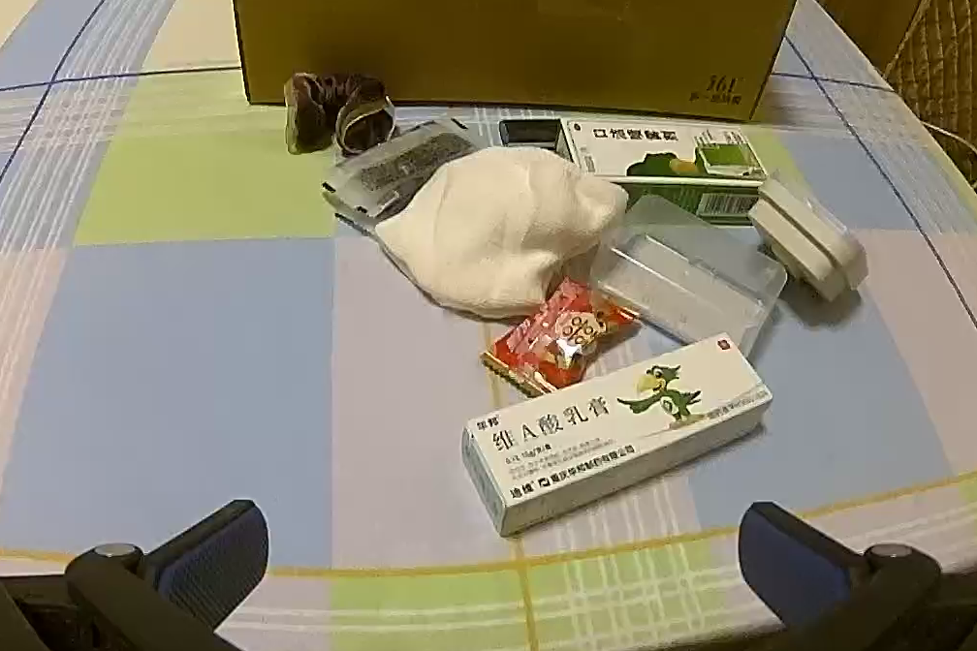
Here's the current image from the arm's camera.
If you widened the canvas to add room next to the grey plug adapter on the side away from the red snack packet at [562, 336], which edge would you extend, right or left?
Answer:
Right
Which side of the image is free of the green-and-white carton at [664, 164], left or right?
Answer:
Left
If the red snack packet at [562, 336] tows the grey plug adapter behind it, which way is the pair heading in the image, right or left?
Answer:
Left
